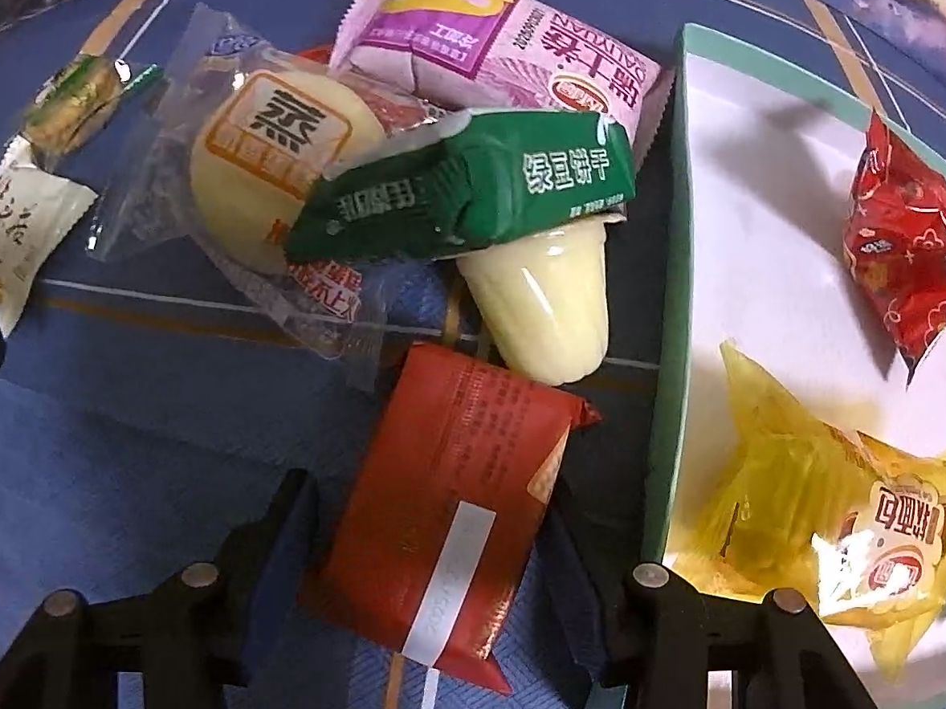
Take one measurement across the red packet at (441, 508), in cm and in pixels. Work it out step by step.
True size ≈ 4.1 cm
Opposite edges: (356, 476), (535, 544)
Size in pixels = sqrt((535 - 356)^2 + (544 - 476)^2) = 191 px
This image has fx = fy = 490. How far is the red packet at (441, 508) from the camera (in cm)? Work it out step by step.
Distance = focal length * true size / size in pixels = 490 * 4.1 / 191 = 10.5 cm
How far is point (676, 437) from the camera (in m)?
0.095
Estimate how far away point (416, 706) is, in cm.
10.7
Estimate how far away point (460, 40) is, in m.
0.116
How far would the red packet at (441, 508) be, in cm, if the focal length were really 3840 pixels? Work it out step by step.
Distance = focal length * true size / size in pixels = 3840 * 4.1 / 191 = 82.4 cm
